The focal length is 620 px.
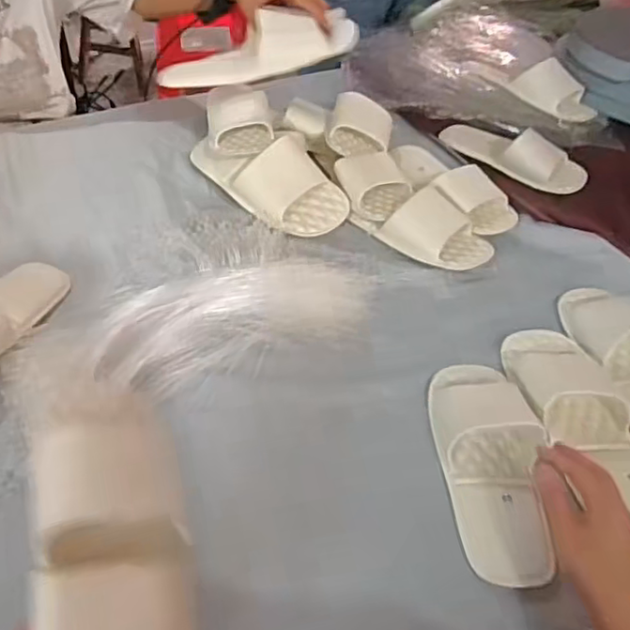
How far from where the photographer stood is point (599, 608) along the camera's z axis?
47.8 centimetres

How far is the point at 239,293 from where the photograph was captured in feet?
2.386

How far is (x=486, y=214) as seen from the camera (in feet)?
2.977

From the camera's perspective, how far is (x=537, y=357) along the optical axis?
71.3 cm

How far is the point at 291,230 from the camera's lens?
33.01 inches

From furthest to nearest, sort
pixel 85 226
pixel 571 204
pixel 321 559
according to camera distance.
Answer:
pixel 571 204 > pixel 85 226 > pixel 321 559

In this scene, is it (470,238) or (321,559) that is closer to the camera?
(321,559)

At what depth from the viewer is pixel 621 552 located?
489 mm

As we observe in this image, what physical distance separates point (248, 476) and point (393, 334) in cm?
24.4

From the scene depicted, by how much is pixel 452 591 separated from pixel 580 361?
11.71 inches

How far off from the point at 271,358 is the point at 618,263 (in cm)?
48.4

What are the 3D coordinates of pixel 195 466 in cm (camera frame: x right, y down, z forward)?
(-12.2, 14.8, 62.1)

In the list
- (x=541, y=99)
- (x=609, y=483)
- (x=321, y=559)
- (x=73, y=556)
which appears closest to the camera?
(x=73, y=556)

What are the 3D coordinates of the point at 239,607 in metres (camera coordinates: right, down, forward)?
(-0.072, 0.264, 0.582)

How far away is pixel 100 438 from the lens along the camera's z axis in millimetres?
440

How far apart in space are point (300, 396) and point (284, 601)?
0.198 m

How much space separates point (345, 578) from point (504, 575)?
5.37 inches

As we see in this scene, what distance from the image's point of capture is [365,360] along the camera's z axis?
707 mm

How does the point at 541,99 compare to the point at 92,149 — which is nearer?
the point at 92,149

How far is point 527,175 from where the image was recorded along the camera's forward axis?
98.5 centimetres

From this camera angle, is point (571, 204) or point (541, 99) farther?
point (541, 99)

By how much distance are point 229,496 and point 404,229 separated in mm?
417

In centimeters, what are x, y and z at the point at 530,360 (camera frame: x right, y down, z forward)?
(22.9, 4.6, 70.7)
